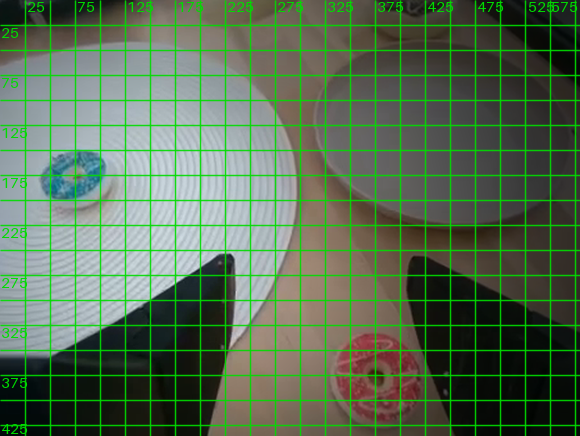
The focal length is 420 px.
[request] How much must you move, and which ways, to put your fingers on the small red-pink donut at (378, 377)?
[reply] Looks like 1.6 inches right, 4.3 inches down and 3.4 inches forward.
